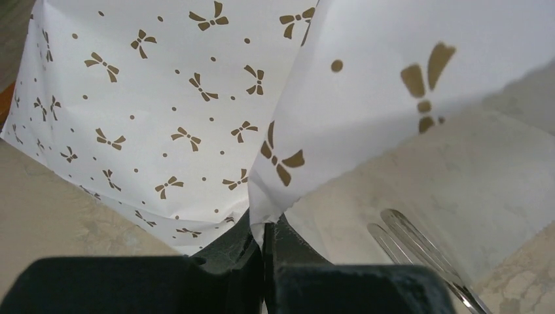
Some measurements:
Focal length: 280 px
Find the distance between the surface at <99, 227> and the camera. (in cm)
34.1 centimeters
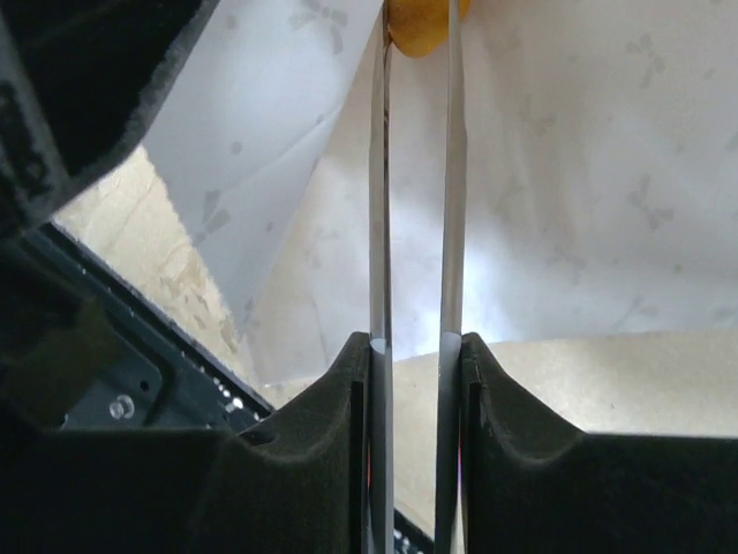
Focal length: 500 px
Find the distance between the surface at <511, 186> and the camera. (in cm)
20.4 centimeters
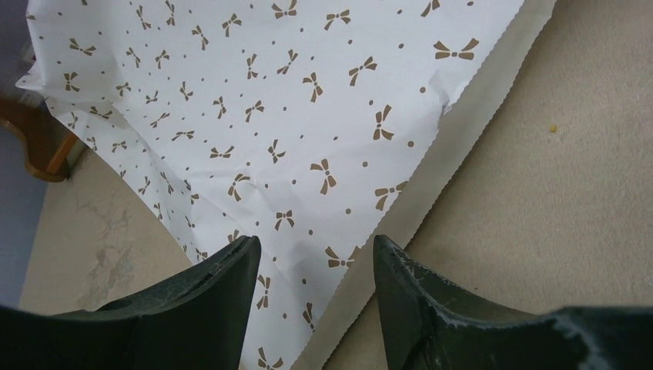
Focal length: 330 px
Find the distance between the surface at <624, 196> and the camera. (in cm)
13.4 centimeters
